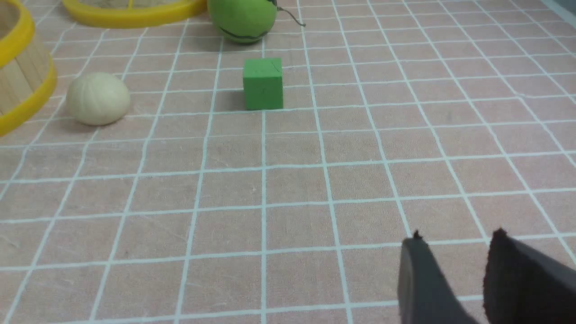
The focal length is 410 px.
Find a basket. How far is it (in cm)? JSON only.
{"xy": [105, 14], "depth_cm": 50.3}
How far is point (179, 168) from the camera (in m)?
0.319
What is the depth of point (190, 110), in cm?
37.7
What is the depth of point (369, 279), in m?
0.245
